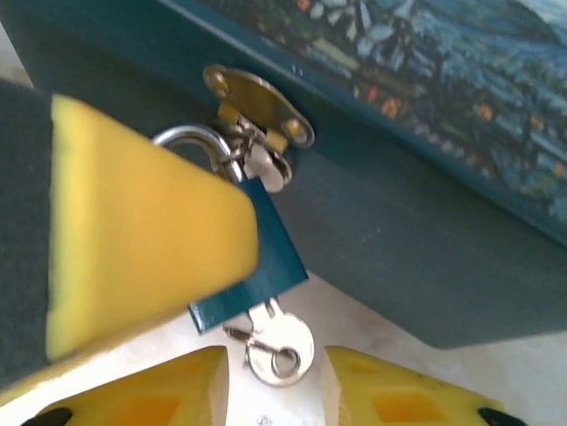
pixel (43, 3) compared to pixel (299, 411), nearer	pixel (43, 3)
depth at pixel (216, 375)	78 mm
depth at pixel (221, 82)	77 mm
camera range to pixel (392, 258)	105 mm
